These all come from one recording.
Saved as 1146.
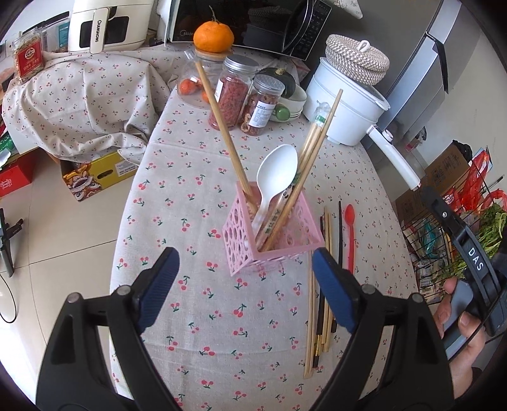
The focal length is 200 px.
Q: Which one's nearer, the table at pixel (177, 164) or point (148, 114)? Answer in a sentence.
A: Of the two, the table at pixel (177, 164) and point (148, 114), the one nearest the camera is the table at pixel (177, 164).
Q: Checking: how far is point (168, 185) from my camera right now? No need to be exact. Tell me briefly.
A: The distance between the lens and point (168, 185) is 27 centimeters.
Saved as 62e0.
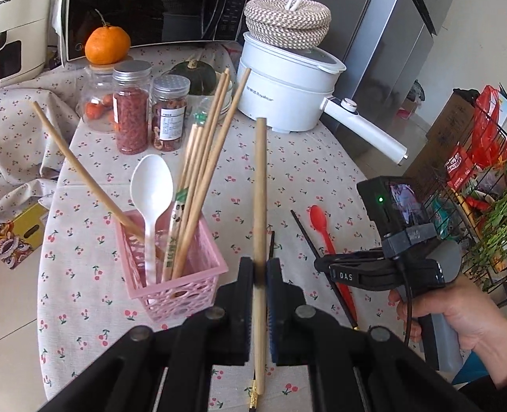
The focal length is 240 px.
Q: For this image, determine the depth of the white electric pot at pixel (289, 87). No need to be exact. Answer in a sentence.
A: The estimated depth of the white electric pot at pixel (289, 87) from the camera is 42 centimeters.
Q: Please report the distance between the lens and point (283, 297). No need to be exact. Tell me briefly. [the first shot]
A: The z-distance from the camera to point (283, 297) is 23 centimeters.
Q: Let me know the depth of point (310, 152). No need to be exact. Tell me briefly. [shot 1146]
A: The z-distance from the camera to point (310, 152) is 19 centimeters.
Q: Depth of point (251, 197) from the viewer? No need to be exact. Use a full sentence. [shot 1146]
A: The distance between the camera and point (251, 197) comes out to 18 centimeters.
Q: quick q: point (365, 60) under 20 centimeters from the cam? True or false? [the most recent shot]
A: false
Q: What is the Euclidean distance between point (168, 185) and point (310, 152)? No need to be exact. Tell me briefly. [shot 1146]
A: The distance from point (168, 185) to point (310, 152) is 20 centimeters.
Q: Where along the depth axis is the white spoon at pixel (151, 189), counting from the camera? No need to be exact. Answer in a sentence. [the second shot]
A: The camera sees the white spoon at pixel (151, 189) at a depth of 18 centimeters.
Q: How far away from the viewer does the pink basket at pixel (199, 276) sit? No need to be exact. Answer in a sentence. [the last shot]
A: The range from the camera to the pink basket at pixel (199, 276) is 17 centimeters.
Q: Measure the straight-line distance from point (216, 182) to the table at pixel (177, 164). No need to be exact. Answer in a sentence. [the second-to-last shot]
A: From point (216, 182) to the table at pixel (177, 164) it is 7 centimeters.
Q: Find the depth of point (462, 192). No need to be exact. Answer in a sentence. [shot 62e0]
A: By my estimate, point (462, 192) is 36 centimeters from the camera.
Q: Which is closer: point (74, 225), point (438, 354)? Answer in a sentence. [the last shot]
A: Between point (74, 225) and point (438, 354), the one that comes first in depth is point (438, 354).
